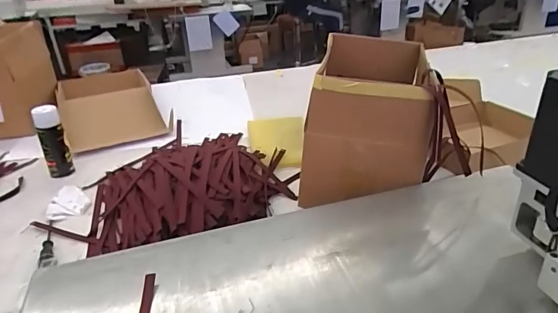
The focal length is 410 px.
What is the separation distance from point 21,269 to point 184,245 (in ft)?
1.23

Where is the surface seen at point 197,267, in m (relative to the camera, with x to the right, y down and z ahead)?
(-0.132, 0.181, 0.674)

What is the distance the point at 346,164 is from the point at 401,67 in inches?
15.63

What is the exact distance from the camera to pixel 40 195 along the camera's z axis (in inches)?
42.08

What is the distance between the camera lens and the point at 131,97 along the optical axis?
5.064 ft

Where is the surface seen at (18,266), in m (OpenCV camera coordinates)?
(-0.527, 0.222, 0.835)

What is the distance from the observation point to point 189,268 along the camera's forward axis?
674 millimetres

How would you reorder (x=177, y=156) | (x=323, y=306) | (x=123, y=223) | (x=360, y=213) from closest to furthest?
(x=323, y=306) < (x=360, y=213) < (x=123, y=223) < (x=177, y=156)

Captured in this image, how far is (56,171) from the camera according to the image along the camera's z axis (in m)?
1.15

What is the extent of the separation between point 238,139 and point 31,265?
0.67m

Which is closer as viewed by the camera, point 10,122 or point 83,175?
point 83,175

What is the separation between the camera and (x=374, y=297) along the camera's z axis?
1.991ft

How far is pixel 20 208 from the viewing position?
3.410 ft

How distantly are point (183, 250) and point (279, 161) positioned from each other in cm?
48.8

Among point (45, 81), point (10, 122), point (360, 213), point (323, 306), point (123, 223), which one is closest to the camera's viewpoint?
point (323, 306)

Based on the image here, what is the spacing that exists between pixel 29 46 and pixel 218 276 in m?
1.33

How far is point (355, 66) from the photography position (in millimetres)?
1155

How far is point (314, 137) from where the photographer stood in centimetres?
86.3

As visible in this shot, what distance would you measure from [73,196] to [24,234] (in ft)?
0.48

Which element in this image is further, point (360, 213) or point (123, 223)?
point (123, 223)

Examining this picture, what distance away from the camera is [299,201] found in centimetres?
101.1

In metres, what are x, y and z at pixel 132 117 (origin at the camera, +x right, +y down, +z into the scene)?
(-0.544, -0.145, 1.536)
